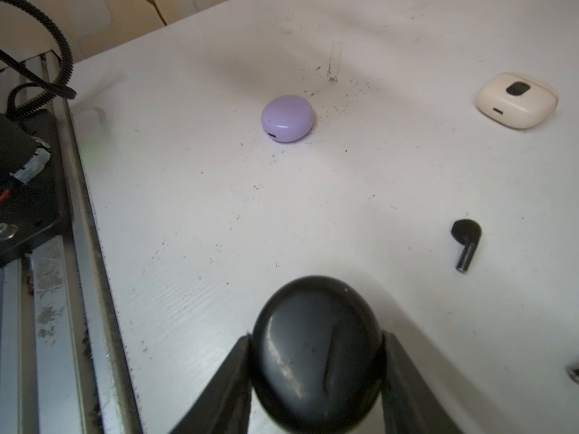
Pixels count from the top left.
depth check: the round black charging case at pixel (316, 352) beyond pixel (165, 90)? no
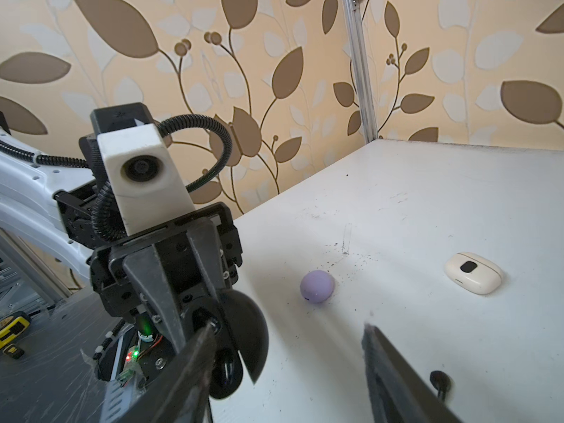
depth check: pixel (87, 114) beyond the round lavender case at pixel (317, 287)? yes
